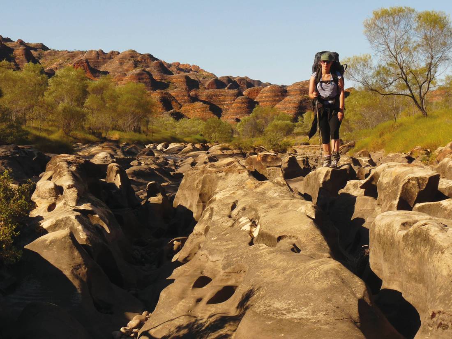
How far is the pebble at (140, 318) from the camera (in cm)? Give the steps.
Opposite edges: (133, 317), (147, 318)
Physical span ≈ 20.2 cm
Span in the image = √((147 - 133)² + (318 - 317)²) = 14 px
Focal length ≈ 450 px
Depth = focal length × physical span / span in the image = 450 × 20.2 / 14 = 649.3 cm
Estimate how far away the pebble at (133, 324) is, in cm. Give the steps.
Opposite edges: (128, 322), (141, 322)
Physical span ≈ 18.6 cm
Span in the image = 141 - 128 = 13 px
Depth = focal length × physical span / span in the image = 450 × 18.6 / 13 = 643.8 cm
